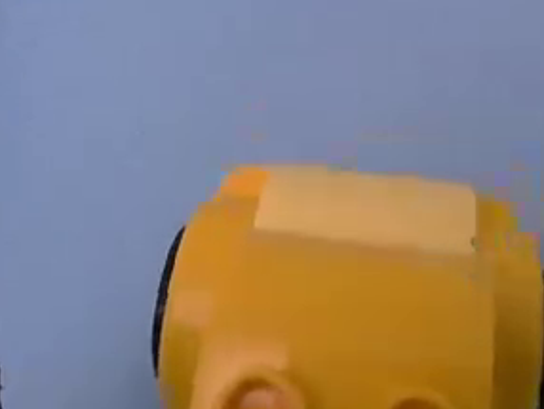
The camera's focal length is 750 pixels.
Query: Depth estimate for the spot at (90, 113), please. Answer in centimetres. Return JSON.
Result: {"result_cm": 16.0}
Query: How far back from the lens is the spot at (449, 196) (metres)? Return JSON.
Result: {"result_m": 0.102}
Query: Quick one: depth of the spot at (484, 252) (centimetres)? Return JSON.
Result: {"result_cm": 9.4}
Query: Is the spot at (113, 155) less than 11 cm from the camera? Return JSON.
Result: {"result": false}
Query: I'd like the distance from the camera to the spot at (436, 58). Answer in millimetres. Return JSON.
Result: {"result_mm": 155}
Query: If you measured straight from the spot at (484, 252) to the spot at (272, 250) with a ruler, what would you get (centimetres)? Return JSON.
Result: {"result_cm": 2.7}
